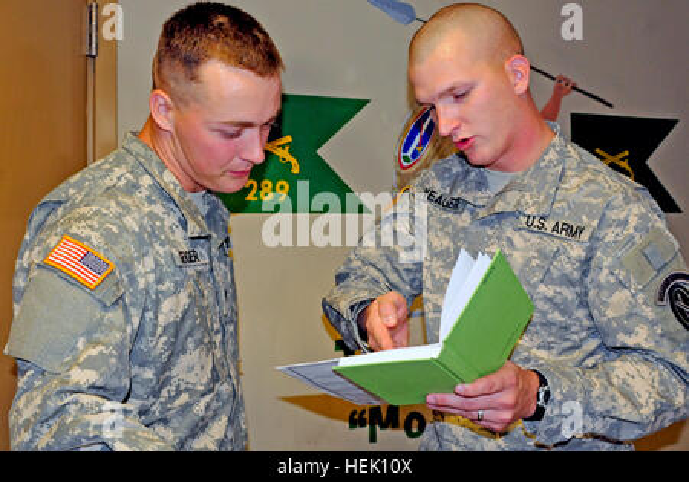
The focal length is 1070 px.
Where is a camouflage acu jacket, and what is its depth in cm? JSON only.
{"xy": [126, 315], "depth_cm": 141.7}
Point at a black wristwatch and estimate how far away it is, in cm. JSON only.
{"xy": [539, 398], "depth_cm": 147.3}
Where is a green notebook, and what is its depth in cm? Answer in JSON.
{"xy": [463, 337], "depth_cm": 129.5}
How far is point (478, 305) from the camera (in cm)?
130.5
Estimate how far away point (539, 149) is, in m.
1.746
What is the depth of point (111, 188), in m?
1.508
